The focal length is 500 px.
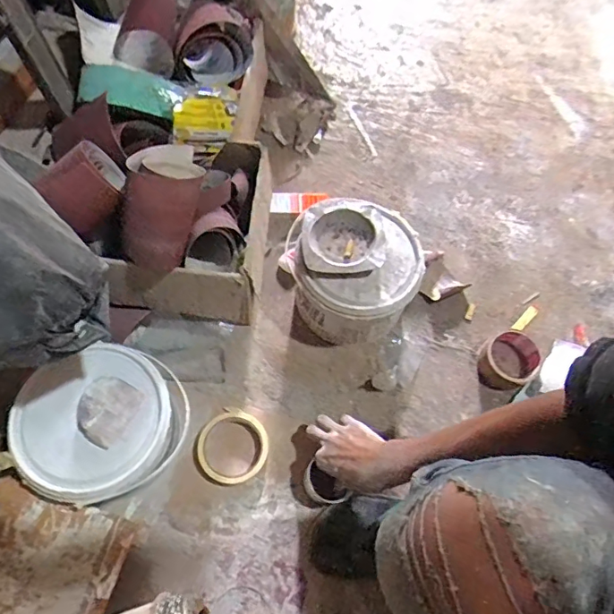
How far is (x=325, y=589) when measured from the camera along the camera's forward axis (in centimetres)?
65.7

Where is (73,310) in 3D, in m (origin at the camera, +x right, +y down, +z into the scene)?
(-0.210, 0.003, 0.455)

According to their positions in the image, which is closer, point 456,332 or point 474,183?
point 456,332

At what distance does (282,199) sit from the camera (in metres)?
0.885

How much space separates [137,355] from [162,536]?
0.244 m

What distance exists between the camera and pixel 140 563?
2.108 ft

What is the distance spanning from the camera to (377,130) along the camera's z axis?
1017 mm

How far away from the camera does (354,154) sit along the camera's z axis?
990 millimetres

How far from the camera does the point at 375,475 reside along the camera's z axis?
1.928ft

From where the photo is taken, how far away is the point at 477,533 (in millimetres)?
259

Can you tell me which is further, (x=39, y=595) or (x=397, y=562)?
(x=39, y=595)

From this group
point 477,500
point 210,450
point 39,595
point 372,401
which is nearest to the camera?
point 477,500

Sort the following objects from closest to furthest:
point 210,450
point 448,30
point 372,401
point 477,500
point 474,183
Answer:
point 477,500 < point 210,450 < point 372,401 < point 474,183 < point 448,30

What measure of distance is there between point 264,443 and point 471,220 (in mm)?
565

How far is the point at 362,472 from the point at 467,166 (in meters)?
0.685

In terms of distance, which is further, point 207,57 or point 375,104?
point 375,104

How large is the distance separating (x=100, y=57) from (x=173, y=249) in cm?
34.6

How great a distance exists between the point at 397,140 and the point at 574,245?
393 millimetres

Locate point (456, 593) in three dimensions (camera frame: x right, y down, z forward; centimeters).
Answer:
(7.4, 14.2, 24.9)

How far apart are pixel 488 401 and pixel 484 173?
0.471 metres

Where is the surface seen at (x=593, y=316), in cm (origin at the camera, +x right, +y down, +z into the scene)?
(50.6, 1.7, 88.9)

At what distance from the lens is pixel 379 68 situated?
1113 millimetres

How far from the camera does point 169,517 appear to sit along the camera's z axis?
67.4cm
